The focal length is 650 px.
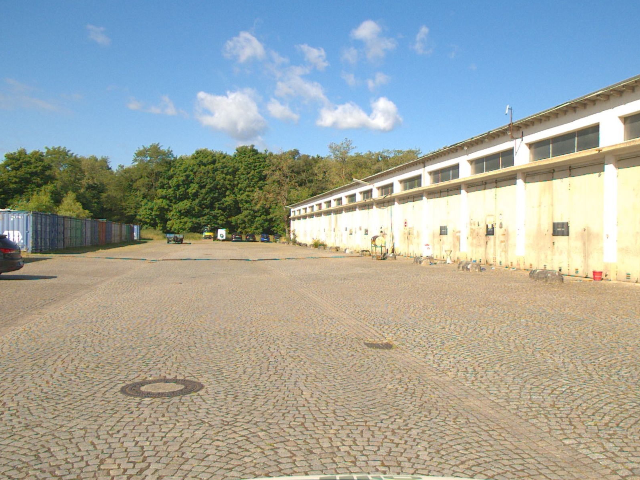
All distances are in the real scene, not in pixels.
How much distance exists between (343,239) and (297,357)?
174ft

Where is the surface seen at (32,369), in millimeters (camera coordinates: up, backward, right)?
(-1390, -7362, -3236)

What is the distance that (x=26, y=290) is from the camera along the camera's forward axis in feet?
58.4

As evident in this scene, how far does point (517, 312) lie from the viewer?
12412 mm

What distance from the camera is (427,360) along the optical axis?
838 cm

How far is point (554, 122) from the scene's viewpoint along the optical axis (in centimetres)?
2309

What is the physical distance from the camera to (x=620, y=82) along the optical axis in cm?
1872

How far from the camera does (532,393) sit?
6451 millimetres

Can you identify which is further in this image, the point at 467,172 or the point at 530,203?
the point at 467,172

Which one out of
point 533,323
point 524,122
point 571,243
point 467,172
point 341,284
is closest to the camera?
point 533,323

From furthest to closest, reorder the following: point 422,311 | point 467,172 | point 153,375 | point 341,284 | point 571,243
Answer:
point 467,172, point 571,243, point 341,284, point 422,311, point 153,375

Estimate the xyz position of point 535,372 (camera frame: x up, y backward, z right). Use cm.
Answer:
(-145, -739, 248)

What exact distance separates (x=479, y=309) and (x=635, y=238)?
849cm

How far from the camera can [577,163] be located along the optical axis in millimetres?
21912

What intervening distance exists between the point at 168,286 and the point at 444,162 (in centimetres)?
1962

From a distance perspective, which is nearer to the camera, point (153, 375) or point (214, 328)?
point (153, 375)

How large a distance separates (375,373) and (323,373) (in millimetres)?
595

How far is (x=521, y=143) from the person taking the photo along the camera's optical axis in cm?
2553

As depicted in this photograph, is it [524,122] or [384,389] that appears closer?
[384,389]

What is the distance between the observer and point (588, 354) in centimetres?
829

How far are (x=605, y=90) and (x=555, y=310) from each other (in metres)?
9.68

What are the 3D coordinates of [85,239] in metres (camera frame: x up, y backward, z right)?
(0.03, -59.73, -21.51)

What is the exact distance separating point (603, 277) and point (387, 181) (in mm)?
26561
